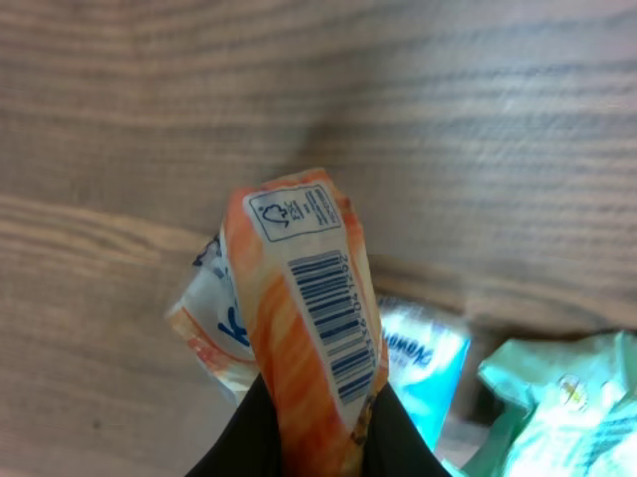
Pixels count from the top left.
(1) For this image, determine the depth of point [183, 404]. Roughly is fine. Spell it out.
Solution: twenty-two centimetres
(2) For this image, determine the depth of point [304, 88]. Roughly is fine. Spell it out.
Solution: seventeen centimetres
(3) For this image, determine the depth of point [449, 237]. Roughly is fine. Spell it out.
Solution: eighteen centimetres
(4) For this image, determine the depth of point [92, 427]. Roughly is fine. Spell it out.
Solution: twenty-three centimetres
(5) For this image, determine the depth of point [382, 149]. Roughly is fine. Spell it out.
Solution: seventeen centimetres
